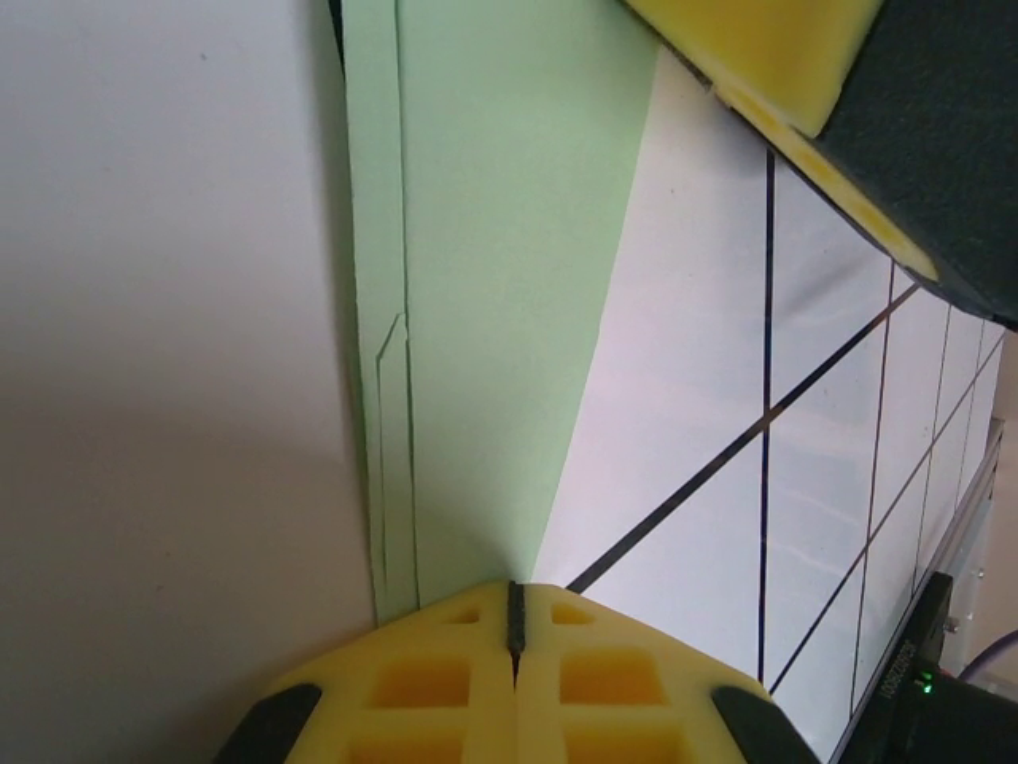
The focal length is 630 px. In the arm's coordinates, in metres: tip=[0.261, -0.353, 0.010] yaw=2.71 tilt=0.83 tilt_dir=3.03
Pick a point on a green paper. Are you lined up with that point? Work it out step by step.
Green paper: at (514, 99)
Spot straight below the gripper: (498, 605)
Gap right in the image ≈ 0.002 m
Gap up in the image ≈ 0.072 m
Image right, in the arm's axes = (cos(yaw), sin(yaw)) = (cos(2.71), sin(2.71)) = (-0.908, 0.418)
Image up, in the arm's axes = (-sin(yaw), cos(yaw)) = (-0.418, -0.908)
Move = gap right × image right + gap up × image up = 0.002 × (-0.908, 0.418) + 0.072 × (-0.418, -0.908) = (-0.032, -0.065) m
Goal = tip + move = (0.261, -0.353) + (-0.032, -0.065) = (0.229, -0.418) m
Length of the move = √((-0.032)² + (-0.065)²) = 0.072 m
Lined up (within 0.02 m)? 0.072 ≥ 0.02, so no
